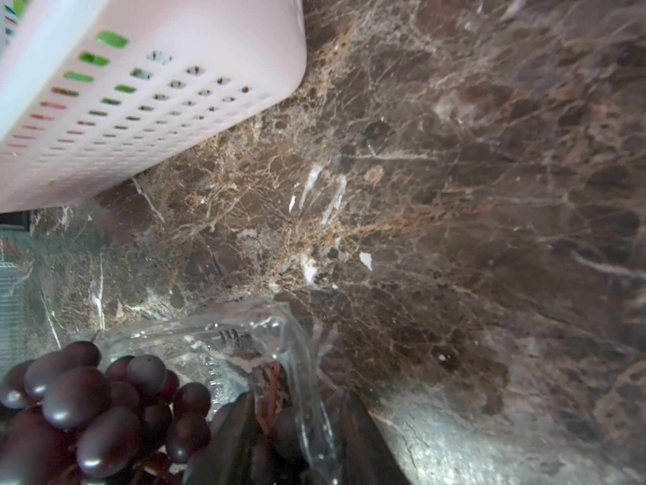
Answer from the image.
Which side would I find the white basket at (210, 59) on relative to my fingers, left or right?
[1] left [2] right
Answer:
[1] left
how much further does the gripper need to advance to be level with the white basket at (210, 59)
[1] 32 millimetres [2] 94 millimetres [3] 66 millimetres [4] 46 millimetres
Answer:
[4] 46 millimetres
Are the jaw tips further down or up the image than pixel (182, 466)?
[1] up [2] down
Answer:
[1] up
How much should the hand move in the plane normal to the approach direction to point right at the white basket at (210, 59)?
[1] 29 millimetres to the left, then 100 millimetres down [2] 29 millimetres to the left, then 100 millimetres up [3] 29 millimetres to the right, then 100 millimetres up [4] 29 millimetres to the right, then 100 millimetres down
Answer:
[2] 29 millimetres to the left, then 100 millimetres up
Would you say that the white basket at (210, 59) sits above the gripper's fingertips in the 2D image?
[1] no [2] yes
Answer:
[2] yes
